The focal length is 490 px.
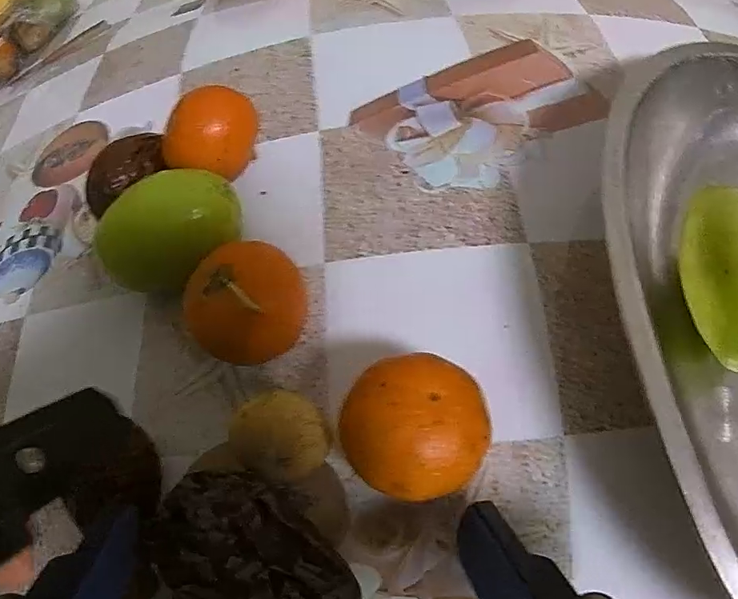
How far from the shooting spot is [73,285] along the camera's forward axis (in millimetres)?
174

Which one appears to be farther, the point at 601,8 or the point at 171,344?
the point at 601,8

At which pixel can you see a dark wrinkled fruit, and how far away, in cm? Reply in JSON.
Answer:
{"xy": [250, 557], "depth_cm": 9.6}

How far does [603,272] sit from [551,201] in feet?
0.10

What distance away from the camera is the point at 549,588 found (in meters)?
0.07

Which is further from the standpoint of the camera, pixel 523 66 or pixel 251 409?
pixel 523 66

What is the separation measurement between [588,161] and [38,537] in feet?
0.78

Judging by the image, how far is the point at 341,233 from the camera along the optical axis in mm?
163

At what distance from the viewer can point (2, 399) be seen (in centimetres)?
15.5

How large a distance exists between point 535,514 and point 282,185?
0.450 feet

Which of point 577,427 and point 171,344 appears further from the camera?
point 171,344

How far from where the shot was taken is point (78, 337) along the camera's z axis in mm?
162

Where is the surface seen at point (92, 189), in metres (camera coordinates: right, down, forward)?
(-0.100, -0.045, 0.160)

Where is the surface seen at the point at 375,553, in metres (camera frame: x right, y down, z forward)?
(0.003, 0.066, 0.116)

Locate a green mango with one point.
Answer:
(734, 275)

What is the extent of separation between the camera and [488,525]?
0.09 m

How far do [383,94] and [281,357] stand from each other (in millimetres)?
113

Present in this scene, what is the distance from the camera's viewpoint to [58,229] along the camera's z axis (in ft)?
0.62

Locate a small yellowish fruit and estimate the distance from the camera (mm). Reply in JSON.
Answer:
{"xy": [278, 431], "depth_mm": 118}

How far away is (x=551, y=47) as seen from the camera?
184 millimetres
